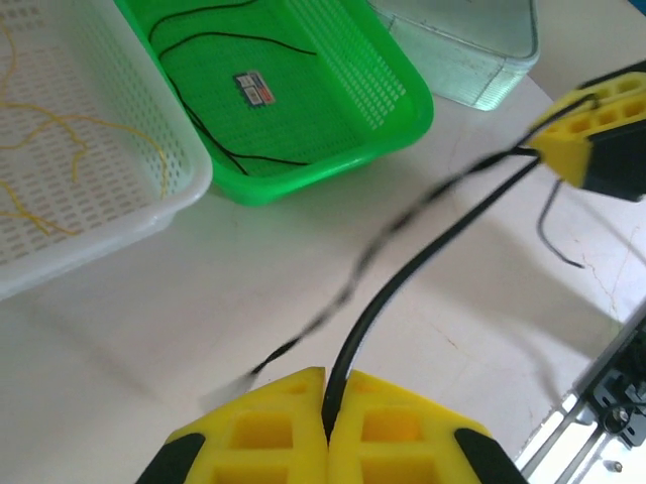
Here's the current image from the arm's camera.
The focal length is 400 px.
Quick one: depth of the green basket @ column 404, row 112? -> roughly 44.3 cm
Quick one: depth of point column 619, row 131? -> roughly 19.7 cm
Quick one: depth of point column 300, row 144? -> roughly 47.3 cm
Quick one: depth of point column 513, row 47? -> roughly 51.3 cm
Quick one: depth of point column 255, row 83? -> roughly 49.4 cm
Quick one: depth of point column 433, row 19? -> roughly 49.8 cm
